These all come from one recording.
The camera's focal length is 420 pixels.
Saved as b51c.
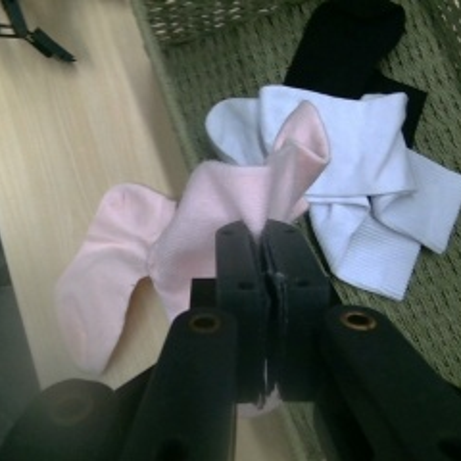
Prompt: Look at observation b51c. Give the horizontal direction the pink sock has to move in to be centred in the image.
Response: Right.

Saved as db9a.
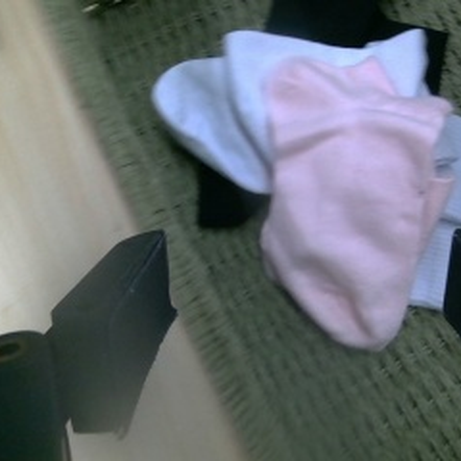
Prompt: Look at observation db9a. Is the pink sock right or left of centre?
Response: Right.

